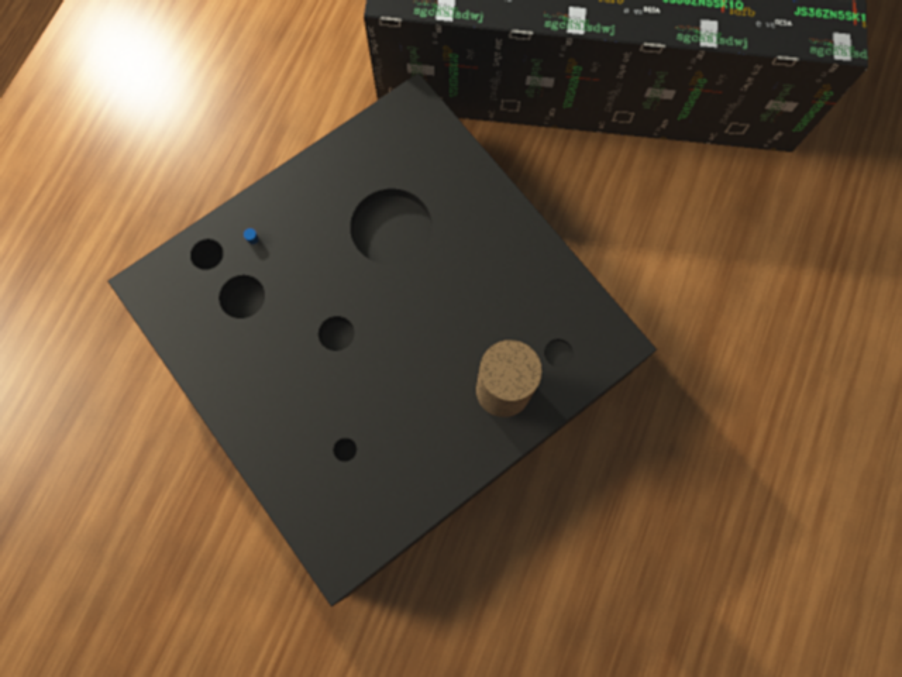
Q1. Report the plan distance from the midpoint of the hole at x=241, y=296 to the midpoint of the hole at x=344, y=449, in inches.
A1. 3.7

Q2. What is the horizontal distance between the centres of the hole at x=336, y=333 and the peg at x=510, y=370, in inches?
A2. 3.5

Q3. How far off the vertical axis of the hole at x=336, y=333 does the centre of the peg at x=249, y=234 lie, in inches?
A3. 2.7

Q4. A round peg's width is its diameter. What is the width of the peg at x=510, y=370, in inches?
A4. 1.0

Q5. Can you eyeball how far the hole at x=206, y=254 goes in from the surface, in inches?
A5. 0.8

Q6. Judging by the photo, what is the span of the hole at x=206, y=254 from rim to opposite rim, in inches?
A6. 0.7

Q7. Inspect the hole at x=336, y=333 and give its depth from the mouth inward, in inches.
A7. 0.4

